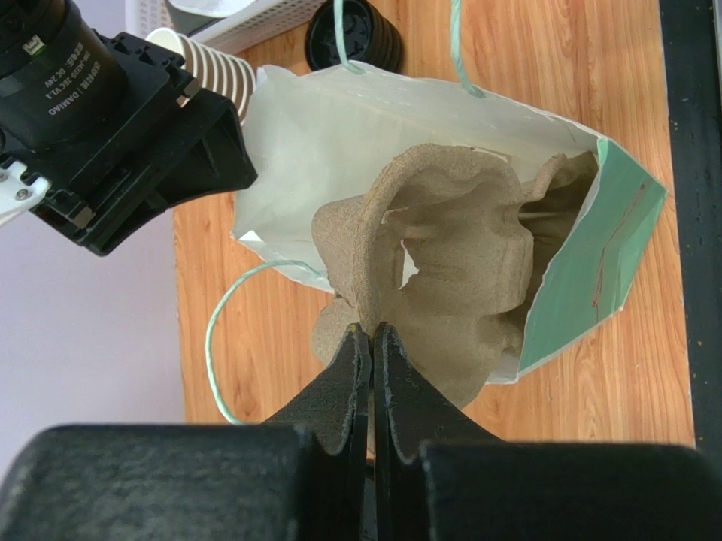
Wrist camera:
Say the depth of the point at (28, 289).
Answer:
63.6 cm.
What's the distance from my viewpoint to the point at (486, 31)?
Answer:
50.0 cm.
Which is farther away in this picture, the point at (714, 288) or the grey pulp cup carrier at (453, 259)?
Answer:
The point at (714, 288).
